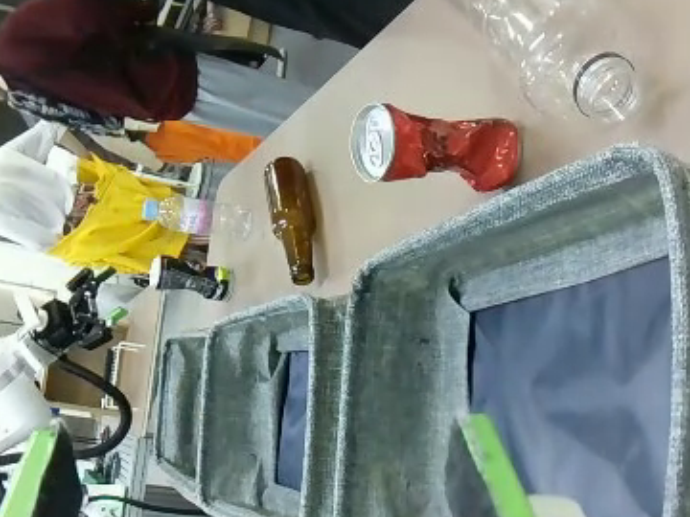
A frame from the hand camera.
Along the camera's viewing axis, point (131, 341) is 2619 millimetres out.
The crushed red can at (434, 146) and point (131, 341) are 2379 millimetres apart.
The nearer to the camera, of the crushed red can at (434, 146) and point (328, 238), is the crushed red can at (434, 146).
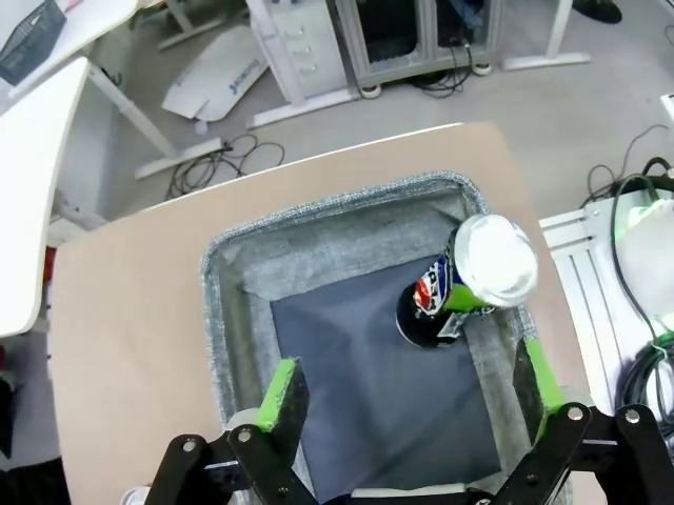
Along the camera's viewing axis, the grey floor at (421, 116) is 1386 millimetres out.
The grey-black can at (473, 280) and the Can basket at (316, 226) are 152 millimetres apart.
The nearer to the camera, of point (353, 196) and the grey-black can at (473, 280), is the grey-black can at (473, 280).
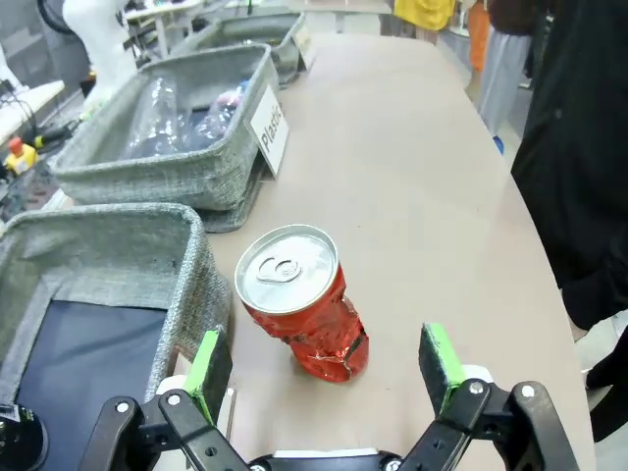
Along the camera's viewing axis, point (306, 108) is 533 millimetres out.
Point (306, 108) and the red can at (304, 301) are 447 millimetres apart.
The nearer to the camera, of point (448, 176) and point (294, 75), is point (448, 176).
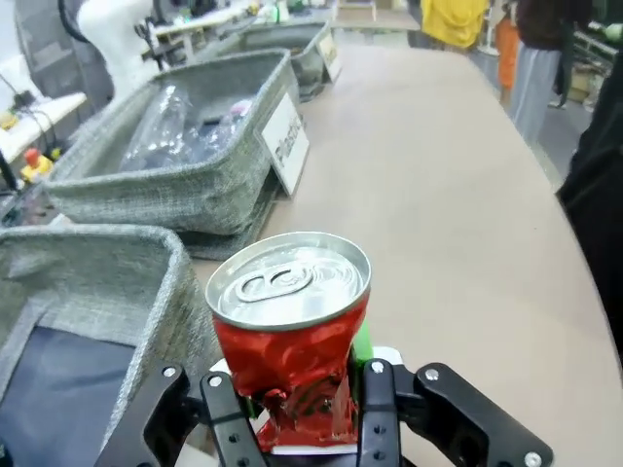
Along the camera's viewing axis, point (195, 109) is 497 millimetres out.
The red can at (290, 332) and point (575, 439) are 219 millimetres apart.
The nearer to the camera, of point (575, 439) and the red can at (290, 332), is the red can at (290, 332).
